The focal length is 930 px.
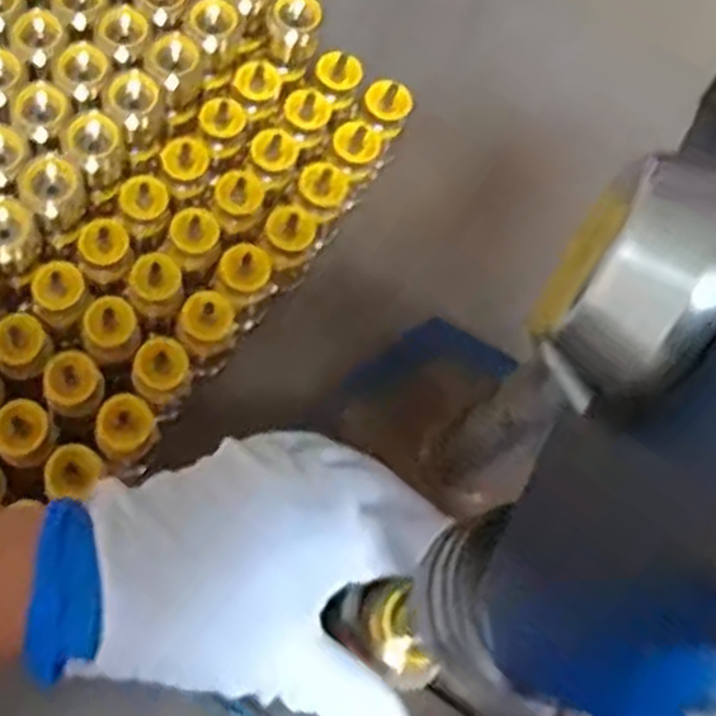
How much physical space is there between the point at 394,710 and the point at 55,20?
0.35m

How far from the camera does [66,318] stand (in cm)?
45.0

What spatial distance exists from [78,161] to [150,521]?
0.631 ft

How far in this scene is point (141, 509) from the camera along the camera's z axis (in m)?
0.34

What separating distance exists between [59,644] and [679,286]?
0.25 m

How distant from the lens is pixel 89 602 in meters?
0.32

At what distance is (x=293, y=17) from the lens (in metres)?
0.48

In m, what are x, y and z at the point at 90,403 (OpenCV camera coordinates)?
(-0.124, 0.021, 0.428)

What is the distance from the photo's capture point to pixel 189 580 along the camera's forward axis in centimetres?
33.4

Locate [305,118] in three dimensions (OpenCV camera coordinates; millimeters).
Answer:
(-28, -129, 495)

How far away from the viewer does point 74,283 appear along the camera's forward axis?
1.433 ft

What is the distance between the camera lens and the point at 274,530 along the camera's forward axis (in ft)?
1.14

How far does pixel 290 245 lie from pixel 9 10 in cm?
19.6

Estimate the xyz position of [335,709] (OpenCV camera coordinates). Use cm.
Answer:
(-1.1, 11.8, 35.2)

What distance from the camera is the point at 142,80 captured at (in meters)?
0.45

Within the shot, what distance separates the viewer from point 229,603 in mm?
337

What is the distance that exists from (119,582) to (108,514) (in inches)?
0.87

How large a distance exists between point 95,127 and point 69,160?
0.02m
